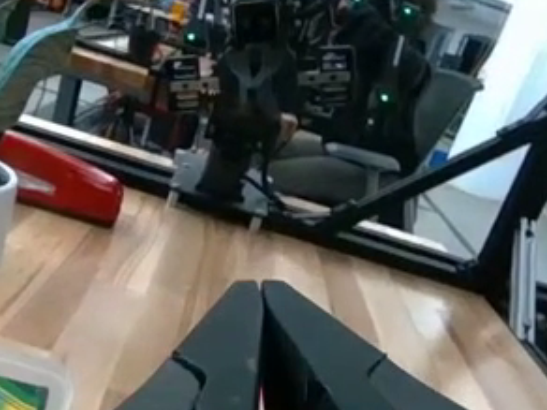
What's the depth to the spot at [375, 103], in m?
Approximately 0.598 meters.

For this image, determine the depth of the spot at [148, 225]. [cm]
65.6 centimeters from the camera.

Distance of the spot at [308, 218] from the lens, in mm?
Roughly 776 millimeters from the viewpoint.

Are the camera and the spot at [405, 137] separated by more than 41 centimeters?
Yes.

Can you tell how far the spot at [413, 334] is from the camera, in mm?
That's 619 millimeters.

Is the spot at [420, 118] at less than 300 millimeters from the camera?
No.

